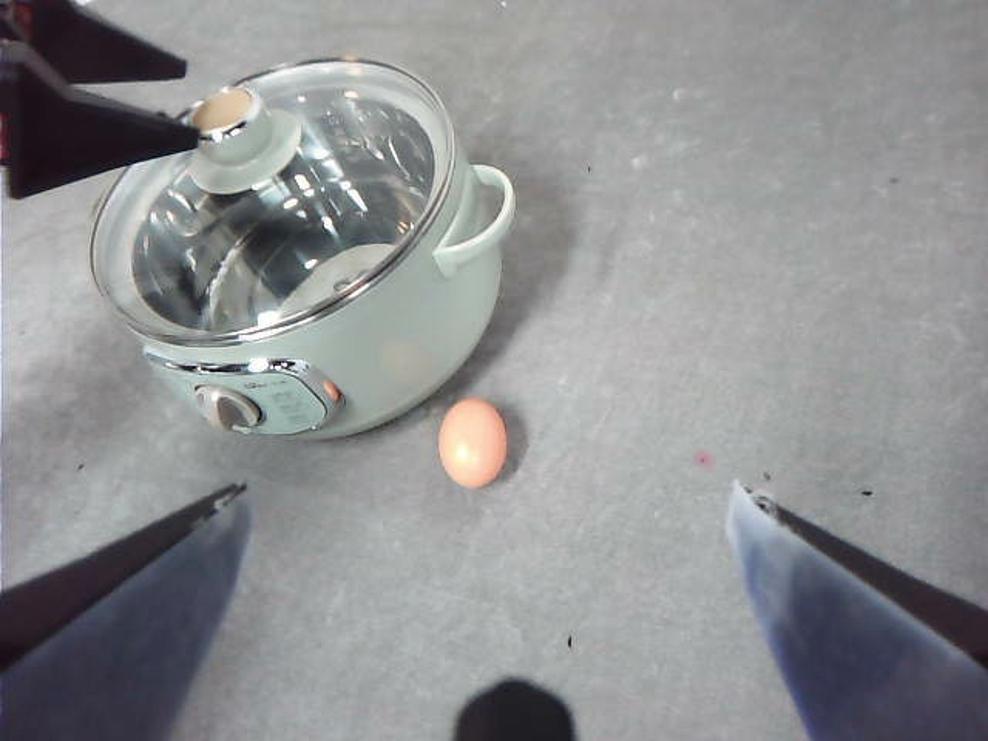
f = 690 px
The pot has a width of 23 centimeters.
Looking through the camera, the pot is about 38 centimeters away.
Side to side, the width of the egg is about 4 centimeters.
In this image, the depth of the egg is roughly 42 centimeters.
